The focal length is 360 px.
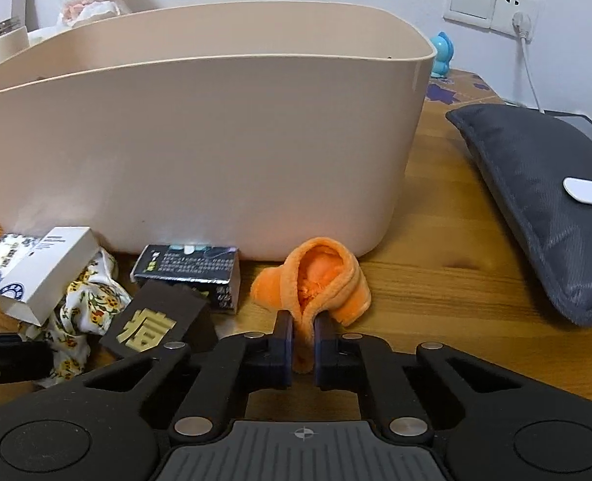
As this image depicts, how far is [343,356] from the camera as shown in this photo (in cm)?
9.8

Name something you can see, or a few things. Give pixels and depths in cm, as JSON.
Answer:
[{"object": "wall socket", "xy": [510, 11], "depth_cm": 44.2}, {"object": "orange cloth", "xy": [317, 278], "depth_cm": 14.4}, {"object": "dark grey pouch", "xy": [549, 206], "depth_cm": 18.1}]

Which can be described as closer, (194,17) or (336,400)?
(336,400)

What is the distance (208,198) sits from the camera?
15.9 centimetres

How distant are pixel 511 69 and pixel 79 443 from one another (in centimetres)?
71.7

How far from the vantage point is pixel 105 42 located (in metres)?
0.276

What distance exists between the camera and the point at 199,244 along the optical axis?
7.15 inches

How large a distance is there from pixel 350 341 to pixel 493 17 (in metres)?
0.620

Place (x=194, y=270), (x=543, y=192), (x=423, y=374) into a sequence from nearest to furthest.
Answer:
1. (x=423, y=374)
2. (x=194, y=270)
3. (x=543, y=192)

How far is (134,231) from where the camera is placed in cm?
17.7

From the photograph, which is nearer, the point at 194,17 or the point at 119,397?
the point at 119,397

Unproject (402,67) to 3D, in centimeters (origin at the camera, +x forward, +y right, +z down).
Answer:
(11.7, 3.8, -6.3)

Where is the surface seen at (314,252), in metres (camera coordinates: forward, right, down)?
(0.149, 0.007, 0.005)

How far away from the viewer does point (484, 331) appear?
17.1 cm

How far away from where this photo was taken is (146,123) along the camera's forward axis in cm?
13.0

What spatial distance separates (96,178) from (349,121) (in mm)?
117

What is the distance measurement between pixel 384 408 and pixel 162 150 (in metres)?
0.126

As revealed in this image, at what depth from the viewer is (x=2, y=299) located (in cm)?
13.2
